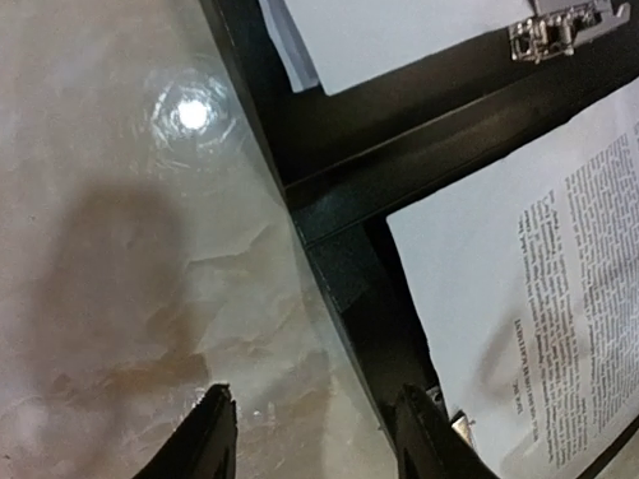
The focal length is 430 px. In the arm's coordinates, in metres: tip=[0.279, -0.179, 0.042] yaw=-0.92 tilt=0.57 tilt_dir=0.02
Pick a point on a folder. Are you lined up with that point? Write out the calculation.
Folder: pixel (421, 153)
Going straight down, the gripper lands at: (274, 353)
Error right in the picture ~ 0.049 m
Error up in the picture ~ 0.063 m
Picture right, in the arm's axes = (cos(yaw), sin(yaw)) = (cos(-0.92), sin(-0.92)) = (0.606, -0.796)
Picture up, in the arm's axes = (-sin(yaw), cos(yaw)) = (0.796, 0.606)
Move = error right * picture right + error up * picture up = 0.049 * (0.606, -0.796) + 0.063 * (0.796, 0.606) = (0.080, -0.001) m
New position = tip + move = (0.279, -0.179) + (0.080, -0.001) = (0.359, -0.180) m
Length of the move = sqrt(0.080**2 + (-0.001)**2) = 0.080 m
Lined up (within 0.02 m)? 0.080 >= 0.02, so no
